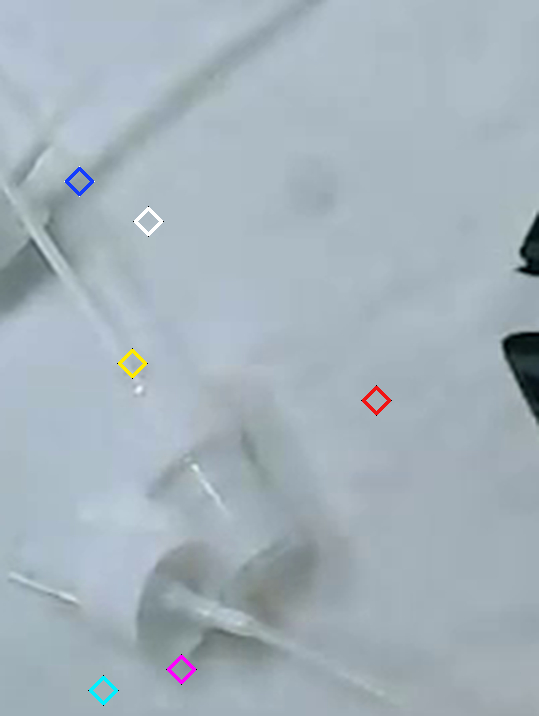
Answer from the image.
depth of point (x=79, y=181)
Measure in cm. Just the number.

27.8

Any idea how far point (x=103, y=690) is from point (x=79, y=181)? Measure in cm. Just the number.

11.3

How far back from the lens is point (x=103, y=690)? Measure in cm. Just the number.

27.7

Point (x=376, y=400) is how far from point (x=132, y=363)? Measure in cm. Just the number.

6.1

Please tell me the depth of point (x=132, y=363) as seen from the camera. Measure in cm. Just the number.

27.0

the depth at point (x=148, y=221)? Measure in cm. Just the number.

26.7

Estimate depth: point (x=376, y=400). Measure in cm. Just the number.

23.6

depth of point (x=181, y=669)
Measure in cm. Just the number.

26.5

